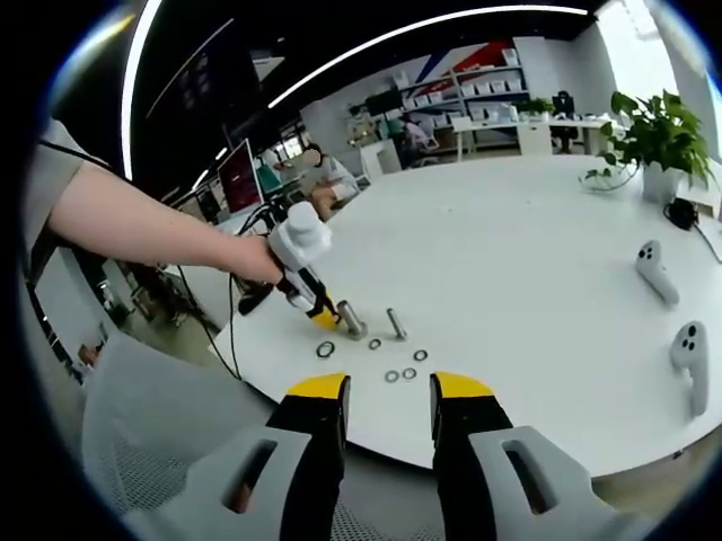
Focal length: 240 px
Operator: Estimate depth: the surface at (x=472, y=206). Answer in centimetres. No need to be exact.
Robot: Somewhere near 61 cm.
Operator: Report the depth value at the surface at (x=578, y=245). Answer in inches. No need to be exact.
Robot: 14 in.
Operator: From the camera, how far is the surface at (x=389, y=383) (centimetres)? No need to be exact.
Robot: It's about 28 cm away.
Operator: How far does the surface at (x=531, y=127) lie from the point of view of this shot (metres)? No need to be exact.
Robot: 1.92 m or so.
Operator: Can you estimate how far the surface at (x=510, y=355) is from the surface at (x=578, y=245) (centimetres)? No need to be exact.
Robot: Roughly 29 cm.
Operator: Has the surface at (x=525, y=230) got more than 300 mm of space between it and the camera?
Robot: yes
